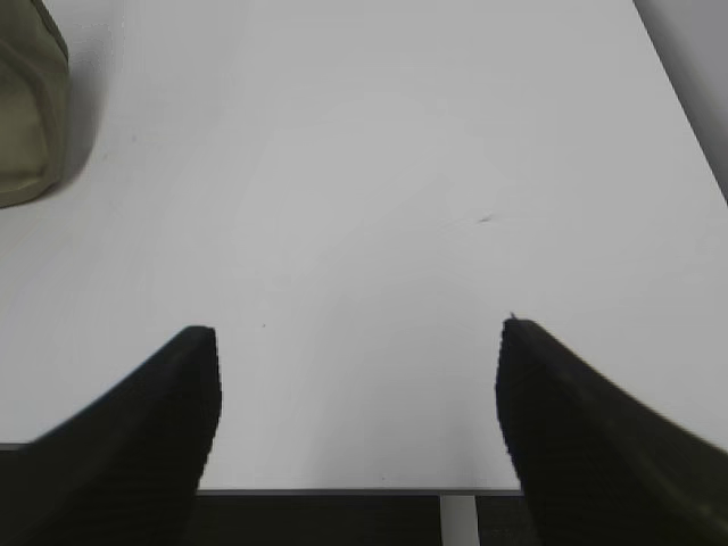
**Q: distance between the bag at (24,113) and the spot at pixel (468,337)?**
Around 26.0 centimetres

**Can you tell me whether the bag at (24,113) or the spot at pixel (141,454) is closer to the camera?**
The spot at pixel (141,454)

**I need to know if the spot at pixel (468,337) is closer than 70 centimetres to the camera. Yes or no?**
Yes

